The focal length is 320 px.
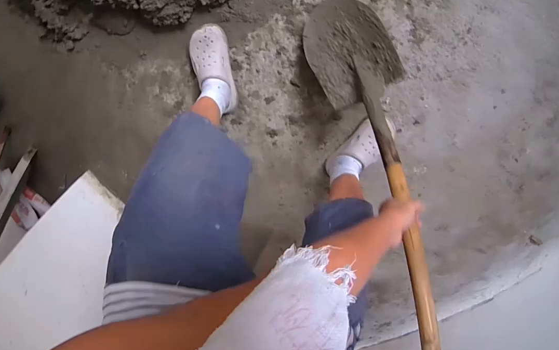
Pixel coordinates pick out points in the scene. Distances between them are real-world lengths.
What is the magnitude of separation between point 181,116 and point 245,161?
0.560 ft

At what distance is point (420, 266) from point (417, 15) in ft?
2.010

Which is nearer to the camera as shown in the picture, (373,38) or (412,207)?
(412,207)

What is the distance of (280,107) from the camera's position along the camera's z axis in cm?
92.8

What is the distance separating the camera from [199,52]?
80.6 centimetres

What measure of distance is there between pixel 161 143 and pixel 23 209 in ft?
5.252

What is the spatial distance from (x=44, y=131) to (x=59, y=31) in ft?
2.094

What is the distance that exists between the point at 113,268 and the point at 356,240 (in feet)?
1.176

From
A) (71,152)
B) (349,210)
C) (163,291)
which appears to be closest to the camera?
(163,291)

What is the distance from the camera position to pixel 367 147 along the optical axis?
0.884m

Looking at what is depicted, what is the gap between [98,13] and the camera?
80.3 cm

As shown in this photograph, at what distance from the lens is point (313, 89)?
0.873m

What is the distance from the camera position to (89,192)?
1.191m

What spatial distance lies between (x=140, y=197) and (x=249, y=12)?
58.2 centimetres

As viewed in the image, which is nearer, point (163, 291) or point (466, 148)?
point (163, 291)

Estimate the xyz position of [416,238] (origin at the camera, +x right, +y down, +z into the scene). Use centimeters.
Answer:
(24.9, 11.9, 53.8)

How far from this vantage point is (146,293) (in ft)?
1.382

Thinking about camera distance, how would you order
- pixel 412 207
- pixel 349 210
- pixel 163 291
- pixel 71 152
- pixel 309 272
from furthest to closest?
pixel 71 152
pixel 349 210
pixel 412 207
pixel 163 291
pixel 309 272

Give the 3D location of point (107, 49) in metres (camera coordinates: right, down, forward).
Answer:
(-0.585, -0.421, 0.914)

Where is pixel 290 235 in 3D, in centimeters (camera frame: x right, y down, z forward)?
(4.2, 23.5, 122.3)

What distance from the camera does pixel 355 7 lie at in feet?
2.277

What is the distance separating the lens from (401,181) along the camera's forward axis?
57.9 centimetres

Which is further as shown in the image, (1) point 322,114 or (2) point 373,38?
(1) point 322,114
